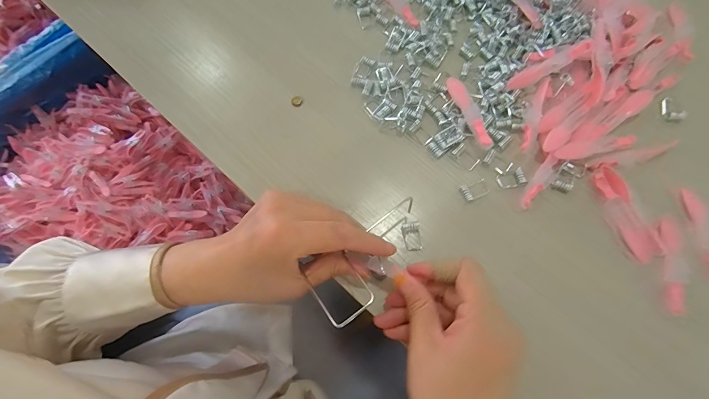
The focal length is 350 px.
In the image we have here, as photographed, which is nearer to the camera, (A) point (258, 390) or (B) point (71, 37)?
(A) point (258, 390)

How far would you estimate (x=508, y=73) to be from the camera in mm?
326

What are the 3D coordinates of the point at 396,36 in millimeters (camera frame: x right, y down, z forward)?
(41, -160, 346)

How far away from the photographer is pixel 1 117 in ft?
2.48

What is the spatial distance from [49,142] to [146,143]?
18.5 cm

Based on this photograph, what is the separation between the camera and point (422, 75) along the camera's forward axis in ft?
1.10

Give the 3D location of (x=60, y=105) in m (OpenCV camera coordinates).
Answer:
(-0.690, -0.221, 0.829)

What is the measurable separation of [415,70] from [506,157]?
116 mm

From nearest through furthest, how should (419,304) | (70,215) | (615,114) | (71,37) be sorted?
(419,304)
(615,114)
(70,215)
(71,37)

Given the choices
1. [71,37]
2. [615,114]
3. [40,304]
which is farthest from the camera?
[71,37]

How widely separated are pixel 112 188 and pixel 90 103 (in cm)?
22.2

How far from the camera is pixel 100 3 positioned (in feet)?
1.40

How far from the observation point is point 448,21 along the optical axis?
351 mm

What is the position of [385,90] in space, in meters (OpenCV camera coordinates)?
(0.029, -0.101, 0.329)

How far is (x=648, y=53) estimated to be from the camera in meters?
0.33

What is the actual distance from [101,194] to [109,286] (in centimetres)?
51.6

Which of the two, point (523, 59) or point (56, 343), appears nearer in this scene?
point (56, 343)

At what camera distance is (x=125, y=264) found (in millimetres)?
272

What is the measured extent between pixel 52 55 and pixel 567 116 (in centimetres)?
98.8

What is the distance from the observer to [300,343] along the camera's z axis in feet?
1.53

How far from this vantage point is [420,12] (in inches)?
14.06

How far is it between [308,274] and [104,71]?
0.88m

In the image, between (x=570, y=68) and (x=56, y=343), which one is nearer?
(x=56, y=343)
